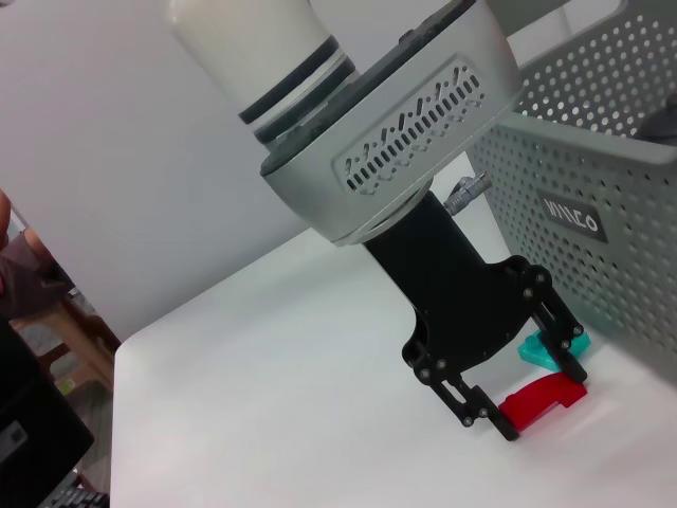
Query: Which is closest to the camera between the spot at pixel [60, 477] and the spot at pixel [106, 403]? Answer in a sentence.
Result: Weighing the spot at pixel [60, 477] against the spot at pixel [106, 403] for camera distance, the nearer is the spot at pixel [60, 477].
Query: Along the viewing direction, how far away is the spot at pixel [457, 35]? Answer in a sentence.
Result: Measured from the camera, the spot at pixel [457, 35] is 23.5 cm away.
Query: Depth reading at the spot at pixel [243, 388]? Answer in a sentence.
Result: Along the camera's viewing axis, the spot at pixel [243, 388] is 53.2 cm out.
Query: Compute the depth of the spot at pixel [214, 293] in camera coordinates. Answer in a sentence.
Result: The distance between the lens and the spot at pixel [214, 293] is 72.9 cm.
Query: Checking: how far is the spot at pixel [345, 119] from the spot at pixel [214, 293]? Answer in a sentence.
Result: Taking depth into account, the spot at pixel [345, 119] and the spot at pixel [214, 293] are 52.2 cm apart.
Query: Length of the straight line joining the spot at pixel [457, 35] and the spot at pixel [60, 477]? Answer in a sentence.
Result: In the real scene, the spot at pixel [457, 35] and the spot at pixel [60, 477] are separated by 73.4 cm, point to point.
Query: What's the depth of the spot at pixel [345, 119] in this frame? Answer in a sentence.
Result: Along the camera's viewing axis, the spot at pixel [345, 119] is 23.7 cm out.
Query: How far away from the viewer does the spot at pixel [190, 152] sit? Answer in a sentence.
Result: From the lens, the spot at pixel [190, 152] is about 70.9 cm away.
